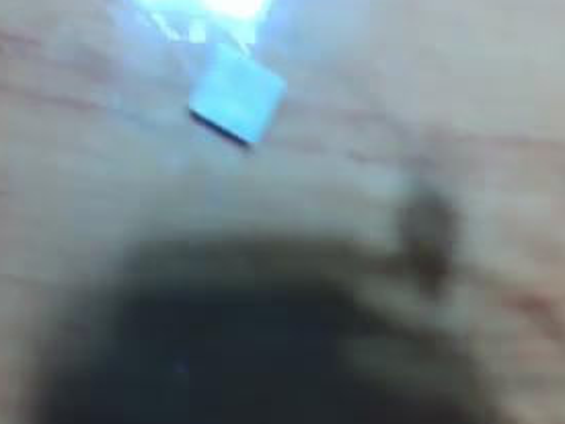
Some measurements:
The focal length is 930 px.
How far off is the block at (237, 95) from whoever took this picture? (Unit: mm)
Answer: 392 mm
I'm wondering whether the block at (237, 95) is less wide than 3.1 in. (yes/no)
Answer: yes
